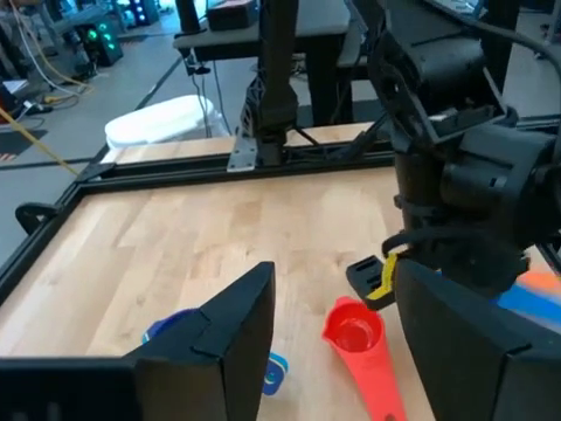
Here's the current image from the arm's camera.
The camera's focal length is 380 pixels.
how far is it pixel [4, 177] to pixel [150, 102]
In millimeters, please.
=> Roughly 1336 millimeters.
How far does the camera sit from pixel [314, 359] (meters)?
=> About 0.405 meters.
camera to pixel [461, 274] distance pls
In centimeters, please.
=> I'd estimate 28.4 centimeters.
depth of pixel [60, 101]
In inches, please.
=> Estimated at 156.2 inches.
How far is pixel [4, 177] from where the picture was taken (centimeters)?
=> It's about 280.2 centimeters away.
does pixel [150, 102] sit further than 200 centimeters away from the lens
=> Yes
